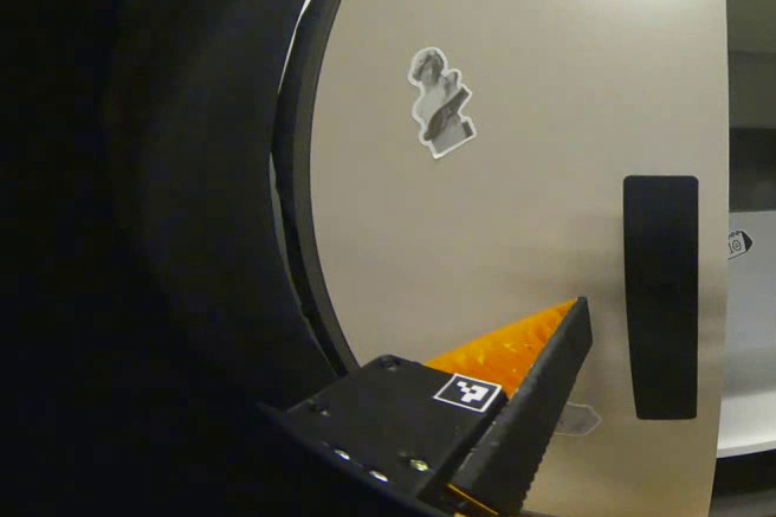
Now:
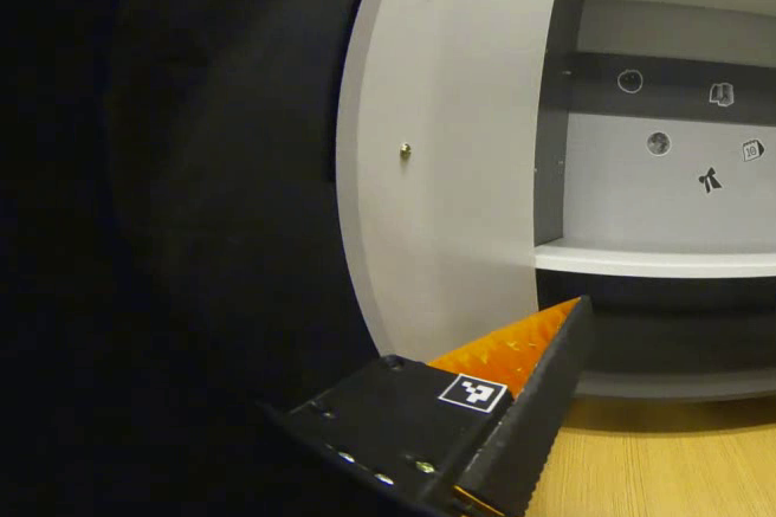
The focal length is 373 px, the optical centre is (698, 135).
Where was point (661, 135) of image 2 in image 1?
hidden
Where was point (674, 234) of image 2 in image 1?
hidden
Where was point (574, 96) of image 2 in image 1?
hidden
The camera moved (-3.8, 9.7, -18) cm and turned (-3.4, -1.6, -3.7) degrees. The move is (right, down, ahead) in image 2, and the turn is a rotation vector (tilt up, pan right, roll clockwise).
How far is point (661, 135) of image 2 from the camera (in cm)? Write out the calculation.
In image 1: hidden, so can't triangulate
Depth: about 62.4 cm
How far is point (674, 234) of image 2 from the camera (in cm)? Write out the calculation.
In image 1: hidden, so can't triangulate
Depth: about 63.1 cm
